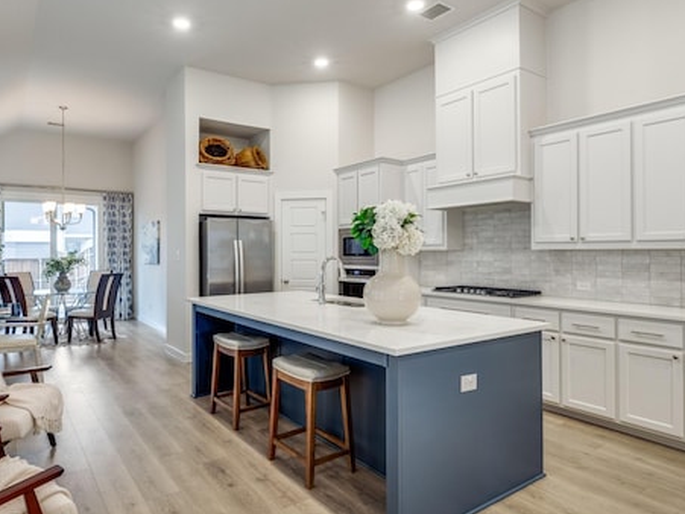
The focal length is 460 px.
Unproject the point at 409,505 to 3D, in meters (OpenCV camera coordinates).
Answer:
(0.29, 1.10, 2.06)

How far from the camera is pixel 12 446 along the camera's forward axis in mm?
2909

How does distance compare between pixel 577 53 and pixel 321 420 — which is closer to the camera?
pixel 321 420

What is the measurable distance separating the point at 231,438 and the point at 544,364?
2.49 meters

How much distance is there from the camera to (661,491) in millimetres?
2642

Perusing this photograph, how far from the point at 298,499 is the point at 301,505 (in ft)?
0.20

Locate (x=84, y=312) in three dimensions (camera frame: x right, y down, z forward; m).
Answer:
(-3.83, 0.82, 6.46)

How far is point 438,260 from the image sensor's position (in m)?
5.33

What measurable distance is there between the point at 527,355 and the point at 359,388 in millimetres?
976

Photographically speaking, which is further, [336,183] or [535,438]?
[336,183]

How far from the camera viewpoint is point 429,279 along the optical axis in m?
5.45

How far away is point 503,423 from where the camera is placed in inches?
97.9

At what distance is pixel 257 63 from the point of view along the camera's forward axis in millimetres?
5246

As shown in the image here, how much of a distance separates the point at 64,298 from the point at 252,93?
15.9ft

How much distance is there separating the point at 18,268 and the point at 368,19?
7335mm

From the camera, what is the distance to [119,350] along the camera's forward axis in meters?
5.92

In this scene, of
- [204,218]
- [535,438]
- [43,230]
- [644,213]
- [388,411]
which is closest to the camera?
[388,411]

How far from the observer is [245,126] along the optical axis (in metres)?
5.80

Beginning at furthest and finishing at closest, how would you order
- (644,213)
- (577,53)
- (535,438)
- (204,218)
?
(204,218) → (577,53) → (644,213) → (535,438)

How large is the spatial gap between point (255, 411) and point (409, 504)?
1.96 meters

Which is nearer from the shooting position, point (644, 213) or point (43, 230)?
point (644, 213)

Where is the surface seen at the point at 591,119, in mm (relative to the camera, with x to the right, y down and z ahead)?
(1907, -1065, 3722)

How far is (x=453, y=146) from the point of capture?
452cm
